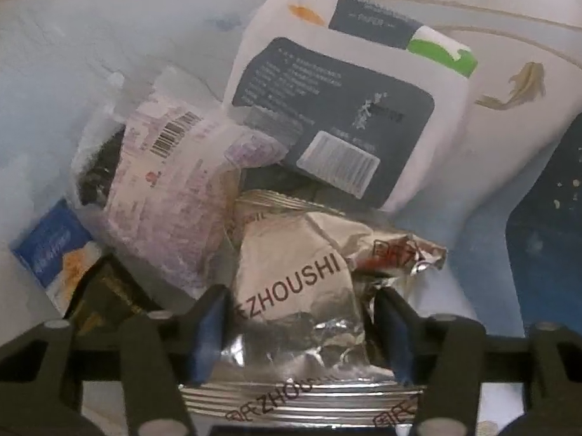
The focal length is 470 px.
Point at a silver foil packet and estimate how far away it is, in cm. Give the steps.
Position in the image: (312, 266)
Edge pixels: (322, 378), (341, 213)
Apparent size = sqrt((341 - 322)^2 + (378 - 213)^2) = 166 px
True size: about 4.8 cm
Distance from the camera = focal length * true size / apparent size = 470 * 4.8 / 166 = 13.6 cm
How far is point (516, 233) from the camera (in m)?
0.206
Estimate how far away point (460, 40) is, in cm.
26.8
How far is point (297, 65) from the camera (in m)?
0.220
